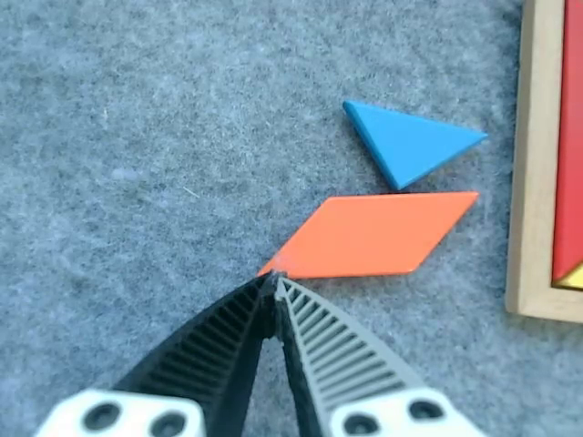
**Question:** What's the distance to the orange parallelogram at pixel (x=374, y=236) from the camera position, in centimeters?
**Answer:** 12.7 cm

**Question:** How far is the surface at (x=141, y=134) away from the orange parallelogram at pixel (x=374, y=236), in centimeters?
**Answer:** 8.5 cm

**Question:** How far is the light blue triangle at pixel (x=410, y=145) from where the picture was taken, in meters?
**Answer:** 0.130 m

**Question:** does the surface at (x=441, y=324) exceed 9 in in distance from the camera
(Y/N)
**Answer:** N

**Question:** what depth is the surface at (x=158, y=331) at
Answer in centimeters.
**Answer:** 13.3 cm

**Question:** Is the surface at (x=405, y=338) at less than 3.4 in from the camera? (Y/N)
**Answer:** N

